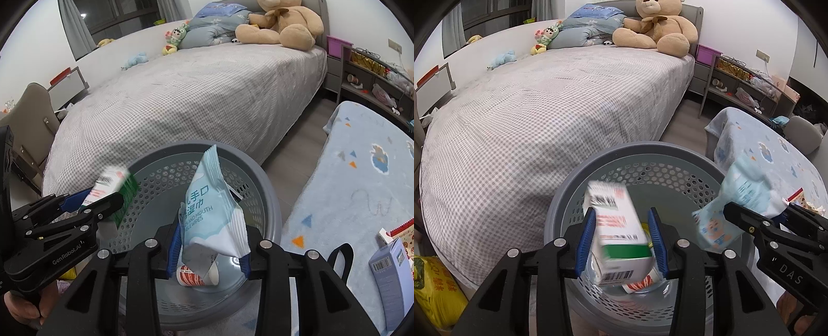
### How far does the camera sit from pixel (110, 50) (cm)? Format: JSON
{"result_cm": 105.1}

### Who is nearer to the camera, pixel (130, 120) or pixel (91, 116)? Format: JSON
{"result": "pixel (130, 120)"}

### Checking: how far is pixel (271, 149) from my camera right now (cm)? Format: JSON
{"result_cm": 67.1}

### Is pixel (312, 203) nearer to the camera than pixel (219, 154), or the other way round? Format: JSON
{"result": "pixel (312, 203)"}

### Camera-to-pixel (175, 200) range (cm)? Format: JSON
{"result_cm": 33.8}

